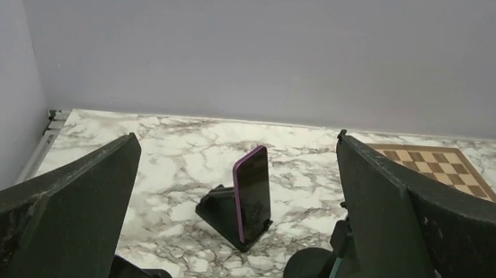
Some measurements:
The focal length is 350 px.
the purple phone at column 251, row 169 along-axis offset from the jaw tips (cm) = 17
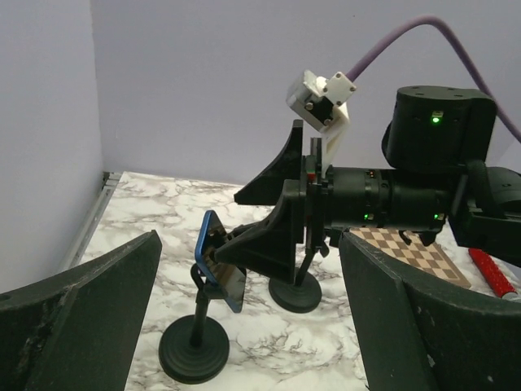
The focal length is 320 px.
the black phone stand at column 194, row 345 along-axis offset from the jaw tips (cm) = 6
